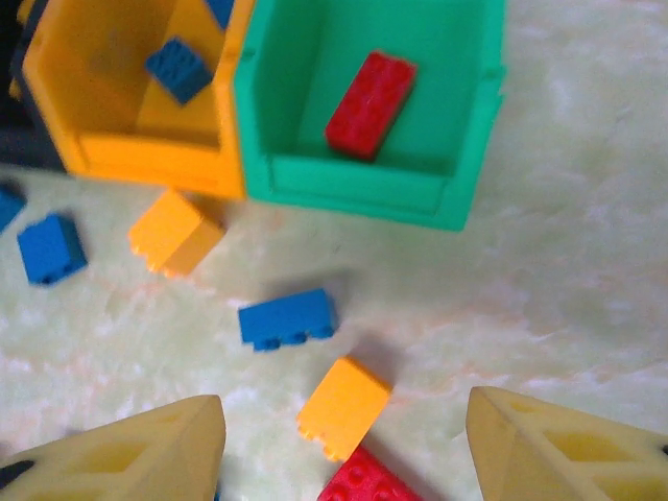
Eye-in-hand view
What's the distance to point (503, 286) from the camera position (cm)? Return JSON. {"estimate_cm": 22.9}
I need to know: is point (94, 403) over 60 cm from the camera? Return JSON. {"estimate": false}
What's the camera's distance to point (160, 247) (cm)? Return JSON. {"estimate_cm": 23.3}
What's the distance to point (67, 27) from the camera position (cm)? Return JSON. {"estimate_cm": 22.7}
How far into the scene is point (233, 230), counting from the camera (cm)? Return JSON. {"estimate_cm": 26.2}
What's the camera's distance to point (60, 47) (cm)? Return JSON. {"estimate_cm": 22.4}
